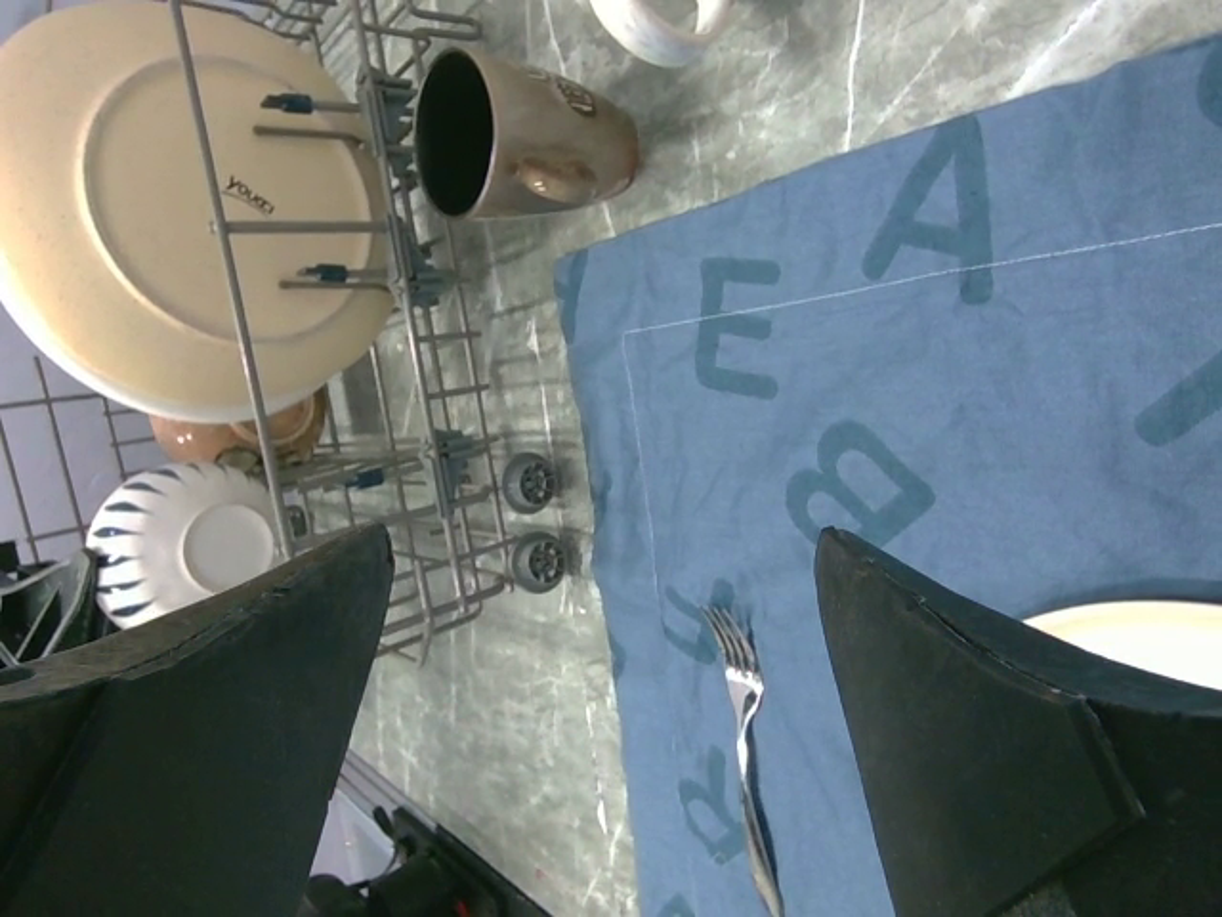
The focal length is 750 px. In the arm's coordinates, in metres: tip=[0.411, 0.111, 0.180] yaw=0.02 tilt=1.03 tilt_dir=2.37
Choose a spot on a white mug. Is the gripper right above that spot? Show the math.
White mug: pixel (676, 52)
Going straight down, the gripper lands at: (973, 442)
Error right in the image: about -0.088 m
Error up in the image: about 0.128 m
Image right, in the arm's axes = (cos(yaw), sin(yaw)) = (cos(0.02), sin(0.02)) = (1.000, 0.020)
Image up, in the arm's axes = (-sin(yaw), cos(yaw)) = (-0.020, 1.000)
Move = error right * image right + error up * image up = -0.088 * (1.000, 0.020) + 0.128 * (-0.020, 1.000) = (-0.091, 0.126) m
Goal = tip + move = (0.411, 0.111) + (-0.091, 0.126) = (0.320, 0.237) m
Distance to move = sqrt((-0.091)^2 + 0.126^2) = 0.155 m
Lined up (within 0.02 m)? 0.155 >= 0.02, so no
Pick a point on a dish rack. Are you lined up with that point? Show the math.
Dish rack: pixel (434, 486)
Going straight down, the gripper lands at: (973, 442)
Error right in the image: about -0.249 m
Error up in the image: about -0.054 m
Image right, in the arm's axes = (cos(yaw), sin(yaw)) = (cos(0.02), sin(0.02)) = (1.000, 0.020)
Image up, in the arm's axes = (-sin(yaw), cos(yaw)) = (-0.020, 1.000)
Move = error right * image right + error up * image up = -0.249 * (1.000, 0.020) + (-0.054) * (-0.020, 1.000) = (-0.248, -0.059) m
Goal = tip + move = (0.411, 0.111) + (-0.248, -0.059) = (0.163, 0.052) m
Distance to move = sqrt((-0.248)^2 + (-0.059)^2) = 0.255 m
Lined up (within 0.02 m)? 0.255 >= 0.02, so no
